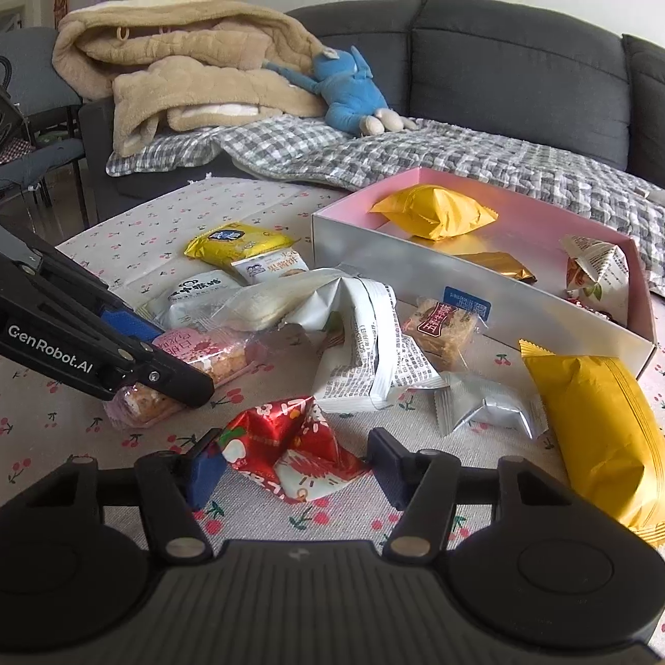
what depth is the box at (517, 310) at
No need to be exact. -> 20 centimetres
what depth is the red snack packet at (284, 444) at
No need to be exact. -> 12 centimetres
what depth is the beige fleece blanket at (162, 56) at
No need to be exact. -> 71 centimetres
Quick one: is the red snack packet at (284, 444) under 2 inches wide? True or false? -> True
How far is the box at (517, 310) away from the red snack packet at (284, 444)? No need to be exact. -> 16 centimetres
